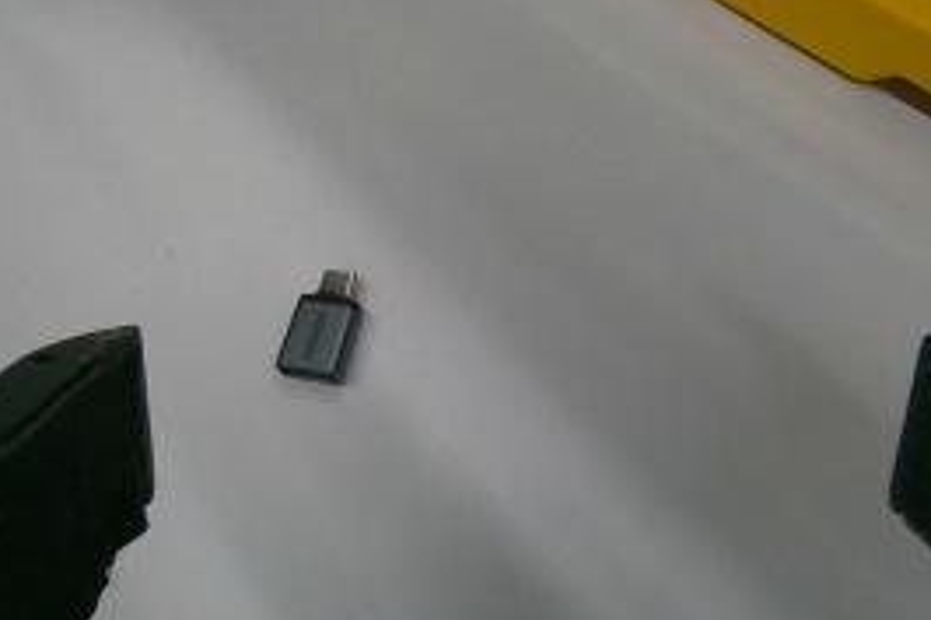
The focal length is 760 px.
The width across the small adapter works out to 1.5 centimeters.
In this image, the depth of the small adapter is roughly 17.0 centimeters.
